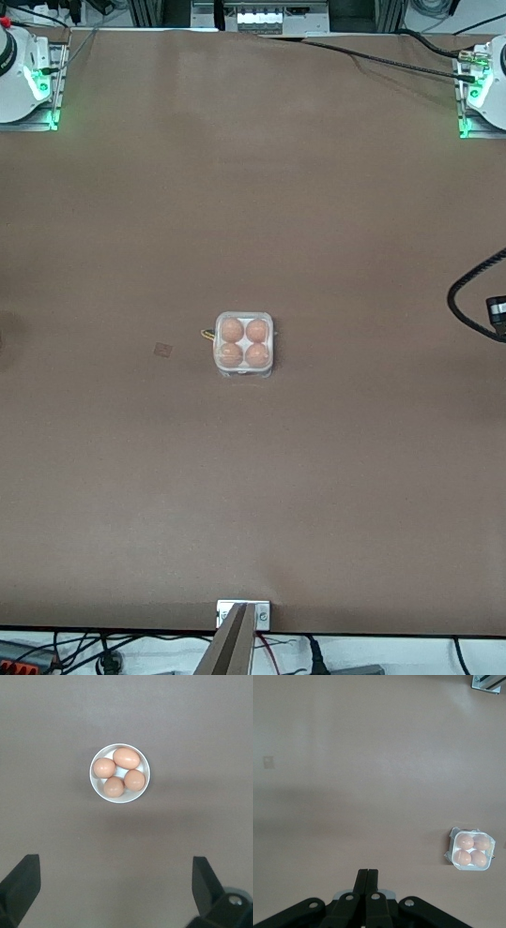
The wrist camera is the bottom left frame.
Q1. left/right distance from the fingertips to the round white bowl @ <92, 777>
Answer in inches.
A1. left: 2.8

Q2. Would moving the gripper 7 inches in its pointing direction leave it still before the round white bowl @ <92, 777>? True or false?
A2. true

